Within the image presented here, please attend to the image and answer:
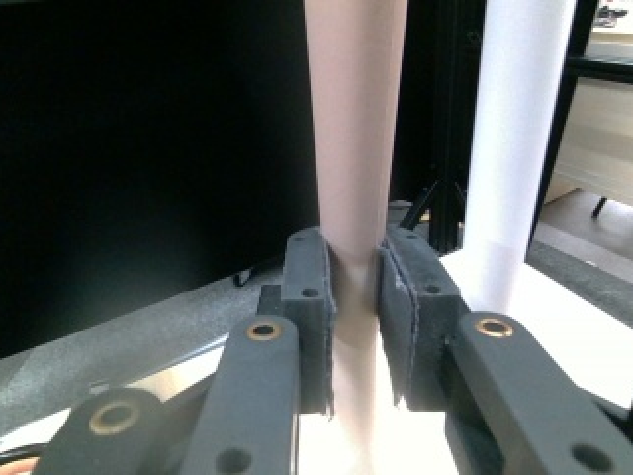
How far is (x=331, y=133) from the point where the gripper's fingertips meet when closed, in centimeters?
4.1

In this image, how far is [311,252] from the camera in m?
0.09

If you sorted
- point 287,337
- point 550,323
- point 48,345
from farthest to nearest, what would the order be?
point 48,345 > point 550,323 > point 287,337

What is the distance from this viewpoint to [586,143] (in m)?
1.41

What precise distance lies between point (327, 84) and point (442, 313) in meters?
0.04

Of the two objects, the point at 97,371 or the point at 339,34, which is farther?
the point at 97,371

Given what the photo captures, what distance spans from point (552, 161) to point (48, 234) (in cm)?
127.0

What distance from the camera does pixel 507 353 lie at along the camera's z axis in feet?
0.20

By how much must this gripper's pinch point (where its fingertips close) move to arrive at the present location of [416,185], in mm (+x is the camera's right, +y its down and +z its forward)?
(349, -193, 1426)

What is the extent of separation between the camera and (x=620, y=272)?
1481 millimetres

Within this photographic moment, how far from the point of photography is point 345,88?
2.92 inches

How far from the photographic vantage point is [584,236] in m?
1.67

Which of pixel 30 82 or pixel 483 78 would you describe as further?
pixel 30 82

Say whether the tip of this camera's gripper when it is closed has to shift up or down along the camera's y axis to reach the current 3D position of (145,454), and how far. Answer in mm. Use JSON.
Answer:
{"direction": "down", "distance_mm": 19}

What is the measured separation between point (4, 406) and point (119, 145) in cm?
92.7

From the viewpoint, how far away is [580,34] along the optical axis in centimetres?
97.1

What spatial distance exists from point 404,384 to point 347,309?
32 mm

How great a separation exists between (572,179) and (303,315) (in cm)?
170.0

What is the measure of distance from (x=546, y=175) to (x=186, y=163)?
3.109 ft

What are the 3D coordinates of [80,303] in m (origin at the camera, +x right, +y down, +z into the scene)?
(-0.607, 0.171, 1.097)

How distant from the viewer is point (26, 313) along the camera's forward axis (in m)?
1.06

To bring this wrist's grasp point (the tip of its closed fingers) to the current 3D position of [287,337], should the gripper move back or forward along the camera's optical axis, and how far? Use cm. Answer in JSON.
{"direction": "back", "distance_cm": 4.5}

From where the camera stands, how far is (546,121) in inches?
4.35

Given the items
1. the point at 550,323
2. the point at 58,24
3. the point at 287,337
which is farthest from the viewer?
the point at 58,24

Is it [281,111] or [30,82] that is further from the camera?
[281,111]

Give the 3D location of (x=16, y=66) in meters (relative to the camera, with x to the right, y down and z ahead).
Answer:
(-0.550, -0.314, 0.780)

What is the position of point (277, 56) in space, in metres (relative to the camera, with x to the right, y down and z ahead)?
(-0.086, -0.406, 0.962)
